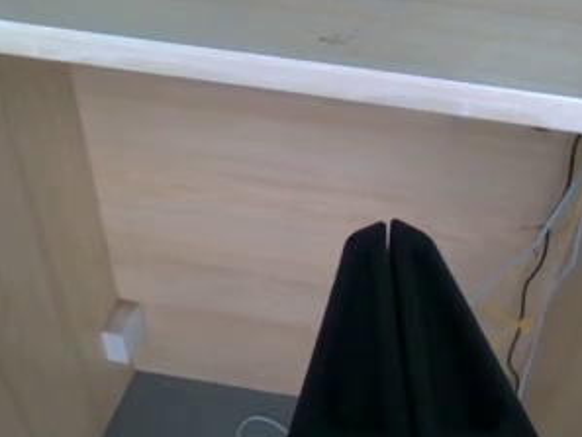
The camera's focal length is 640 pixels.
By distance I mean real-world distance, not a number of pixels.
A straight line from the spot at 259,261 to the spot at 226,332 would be 210 mm long.
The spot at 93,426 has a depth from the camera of 1210 mm.
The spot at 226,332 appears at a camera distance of 1250 mm.
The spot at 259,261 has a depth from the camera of 1120 mm.
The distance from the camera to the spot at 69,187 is 987 mm.
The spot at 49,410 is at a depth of 1042 mm.
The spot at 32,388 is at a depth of 981 mm.
